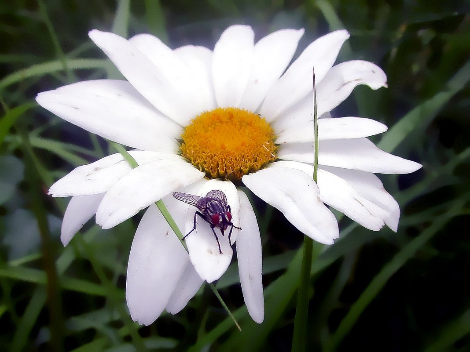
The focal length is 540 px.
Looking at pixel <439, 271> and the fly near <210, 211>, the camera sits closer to the fly near <210, 211>.
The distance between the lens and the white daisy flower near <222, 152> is 10.4 centimetres.
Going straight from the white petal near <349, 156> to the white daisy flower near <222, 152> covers 2.4 centimetres.
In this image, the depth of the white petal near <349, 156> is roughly 9.8 centimetres.
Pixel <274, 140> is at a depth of 11.2 centimetres.
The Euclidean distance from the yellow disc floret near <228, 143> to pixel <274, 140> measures 1.2 centimetres.
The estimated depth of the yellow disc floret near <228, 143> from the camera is 10.6 centimetres.
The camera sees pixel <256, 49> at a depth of 12.2 centimetres.
